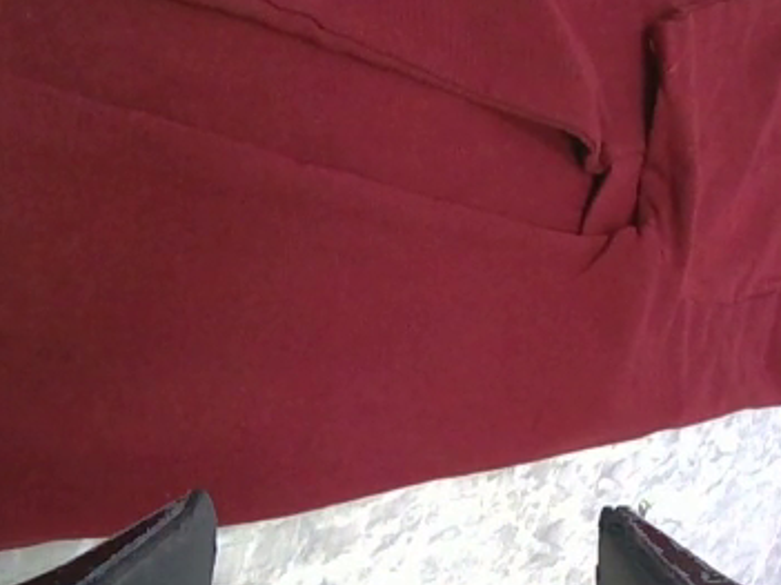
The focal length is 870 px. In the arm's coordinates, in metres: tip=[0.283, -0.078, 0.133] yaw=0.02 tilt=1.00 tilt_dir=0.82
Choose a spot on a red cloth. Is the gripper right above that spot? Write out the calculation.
Red cloth: pixel (290, 196)
Going straight down, the gripper lands at: (84, 413)
Offset right in the image ≈ 0.067 m
Offset up in the image ≈ 0.057 m
Image right, in the arm's axes = (cos(yaw), sin(yaw)) = (cos(0.02), sin(0.02)) = (1.000, 0.020)
Image up, in the arm's axes = (-sin(yaw), cos(yaw)) = (-0.020, 1.000)
Move = offset right · image right + offset up · image up = 0.067 · (1.000, 0.020) + 0.057 · (-0.020, 1.000) = (0.066, 0.058) m
New position = tip + move = (0.283, -0.078) + (0.066, 0.058) = (0.349, -0.020) m
Distance to move = √(0.066² + 0.058²) = 0.088 m
Lined up (within 0.02 m)? 0.088 ≥ 0.02, so no
